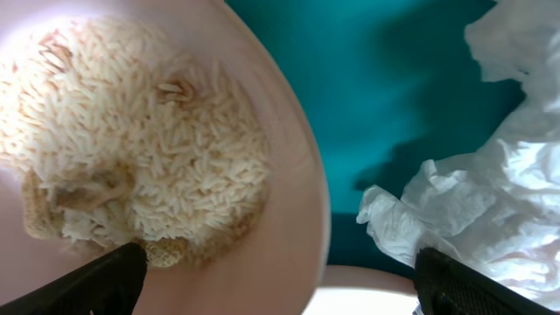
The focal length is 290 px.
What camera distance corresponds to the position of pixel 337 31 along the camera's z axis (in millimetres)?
87

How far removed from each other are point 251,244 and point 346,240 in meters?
0.04

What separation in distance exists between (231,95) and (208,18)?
0.073ft

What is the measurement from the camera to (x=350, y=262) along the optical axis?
121mm

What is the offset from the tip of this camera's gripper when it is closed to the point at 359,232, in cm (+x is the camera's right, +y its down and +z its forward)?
(3.3, -0.4, 2.0)

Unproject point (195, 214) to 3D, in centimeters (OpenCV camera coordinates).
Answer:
(-2.9, 1.9, 9.6)

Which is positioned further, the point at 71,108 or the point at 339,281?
the point at 339,281

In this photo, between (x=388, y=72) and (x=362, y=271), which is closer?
(x=388, y=72)

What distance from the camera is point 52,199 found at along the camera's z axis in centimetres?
9.1

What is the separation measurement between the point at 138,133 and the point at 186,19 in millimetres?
37

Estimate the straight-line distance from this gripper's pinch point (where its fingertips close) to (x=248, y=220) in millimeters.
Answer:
17

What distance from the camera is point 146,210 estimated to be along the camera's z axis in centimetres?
9.2

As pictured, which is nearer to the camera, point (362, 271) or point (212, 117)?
point (212, 117)

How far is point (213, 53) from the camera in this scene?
0.09 meters

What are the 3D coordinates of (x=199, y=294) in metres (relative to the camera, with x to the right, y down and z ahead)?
(-0.029, 0.049, 0.102)

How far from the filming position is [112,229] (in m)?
0.10

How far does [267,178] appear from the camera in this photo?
95 millimetres

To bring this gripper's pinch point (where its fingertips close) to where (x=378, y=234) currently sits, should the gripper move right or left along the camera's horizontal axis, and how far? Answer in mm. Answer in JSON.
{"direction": "right", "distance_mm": 36}

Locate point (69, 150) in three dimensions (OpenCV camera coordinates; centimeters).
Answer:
(-6.5, -0.2, 8.7)

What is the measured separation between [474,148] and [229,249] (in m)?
0.09

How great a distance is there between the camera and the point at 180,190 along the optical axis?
0.09m

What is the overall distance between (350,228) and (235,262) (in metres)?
0.05

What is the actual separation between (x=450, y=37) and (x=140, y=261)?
0.401ft

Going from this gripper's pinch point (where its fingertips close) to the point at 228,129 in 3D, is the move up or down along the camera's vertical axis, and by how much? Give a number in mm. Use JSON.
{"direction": "up", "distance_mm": 43}

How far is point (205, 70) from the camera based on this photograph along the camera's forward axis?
86 millimetres
